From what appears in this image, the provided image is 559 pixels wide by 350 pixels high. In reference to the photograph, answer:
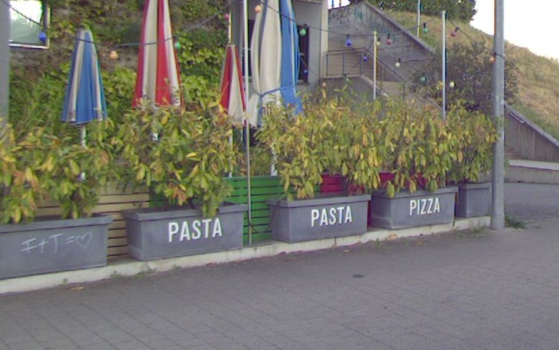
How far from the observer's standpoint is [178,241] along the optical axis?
22.6 ft

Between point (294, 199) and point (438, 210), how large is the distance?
1.97 metres

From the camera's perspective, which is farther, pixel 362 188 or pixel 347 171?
pixel 362 188

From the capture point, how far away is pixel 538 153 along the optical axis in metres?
19.9

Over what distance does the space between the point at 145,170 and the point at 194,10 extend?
15.6 metres

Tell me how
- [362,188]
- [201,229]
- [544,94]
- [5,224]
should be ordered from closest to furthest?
1. [5,224]
2. [201,229]
3. [362,188]
4. [544,94]

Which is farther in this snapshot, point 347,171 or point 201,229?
point 347,171

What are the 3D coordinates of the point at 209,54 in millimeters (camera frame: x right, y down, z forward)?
(-1960, -3399, 21693)

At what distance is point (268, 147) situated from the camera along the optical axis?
25.1 feet

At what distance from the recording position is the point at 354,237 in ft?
25.9

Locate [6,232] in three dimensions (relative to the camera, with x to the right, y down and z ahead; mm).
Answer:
(-2059, 407, 6191)

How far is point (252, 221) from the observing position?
7784 mm

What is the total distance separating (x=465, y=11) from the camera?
3010 centimetres

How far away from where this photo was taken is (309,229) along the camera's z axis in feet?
24.7

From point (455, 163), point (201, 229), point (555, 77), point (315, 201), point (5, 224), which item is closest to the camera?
point (5, 224)

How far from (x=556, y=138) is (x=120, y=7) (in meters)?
12.6

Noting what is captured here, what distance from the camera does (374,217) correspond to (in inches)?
332

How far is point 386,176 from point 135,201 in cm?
302

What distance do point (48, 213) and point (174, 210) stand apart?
104cm

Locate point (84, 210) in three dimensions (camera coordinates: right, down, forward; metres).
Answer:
(-1.63, 0.28, 6.75)

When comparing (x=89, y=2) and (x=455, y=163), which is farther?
(x=89, y=2)

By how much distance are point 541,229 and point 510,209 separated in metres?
1.86

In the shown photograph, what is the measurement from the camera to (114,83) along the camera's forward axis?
20465mm
